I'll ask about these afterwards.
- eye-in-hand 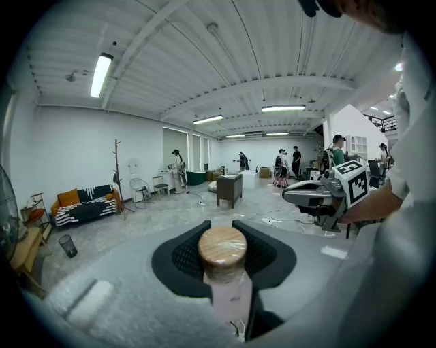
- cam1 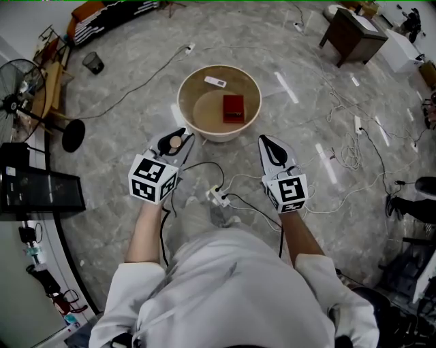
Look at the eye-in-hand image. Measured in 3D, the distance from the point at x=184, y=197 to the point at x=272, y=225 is 2.68 m.
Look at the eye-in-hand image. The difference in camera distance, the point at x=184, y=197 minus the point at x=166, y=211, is 0.99 m.
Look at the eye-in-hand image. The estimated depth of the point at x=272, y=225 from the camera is 1.72 m.
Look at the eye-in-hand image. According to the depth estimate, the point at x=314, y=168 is 3.68 m from the camera.
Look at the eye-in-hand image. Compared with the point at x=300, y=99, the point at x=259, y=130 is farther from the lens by 3.11 m.
